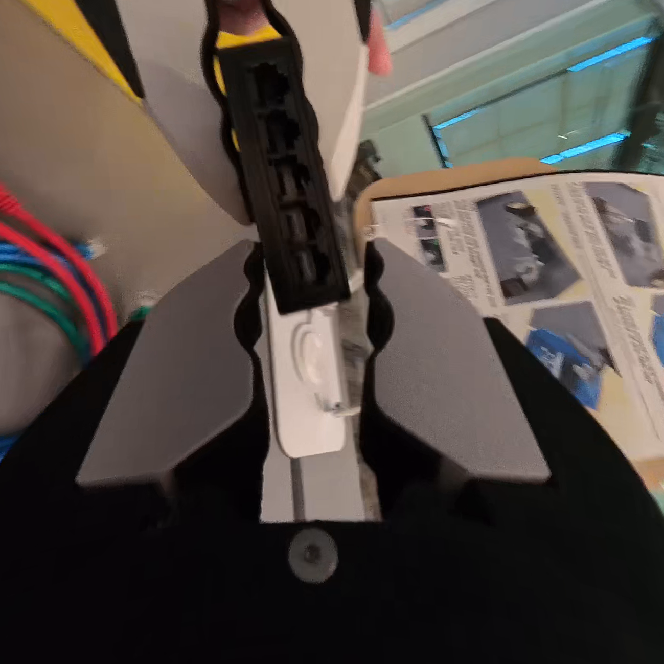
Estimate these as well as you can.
In camera coordinates, point 259,461 has a depth of 83 millimetres.
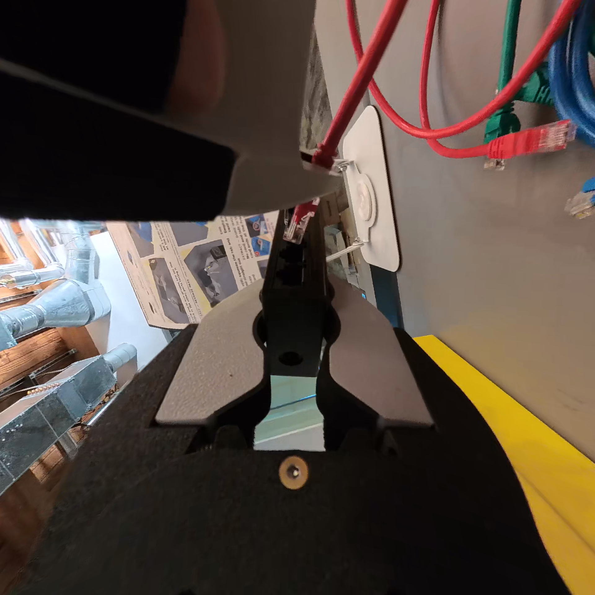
In camera coordinates, point 191,290 has a depth of 423 millimetres.
